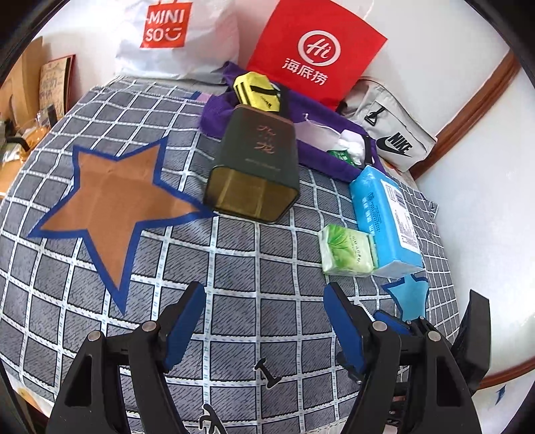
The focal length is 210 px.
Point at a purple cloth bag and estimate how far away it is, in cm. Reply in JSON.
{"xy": [318, 117], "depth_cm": 40.0}
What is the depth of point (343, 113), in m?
0.439
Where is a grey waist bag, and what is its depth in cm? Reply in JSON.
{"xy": [391, 134], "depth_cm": 41.6}
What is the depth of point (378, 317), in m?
0.209
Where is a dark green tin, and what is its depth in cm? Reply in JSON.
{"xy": [256, 167], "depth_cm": 16.4}
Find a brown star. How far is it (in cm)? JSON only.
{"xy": [110, 197], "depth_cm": 15.8}
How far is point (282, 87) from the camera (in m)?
0.297
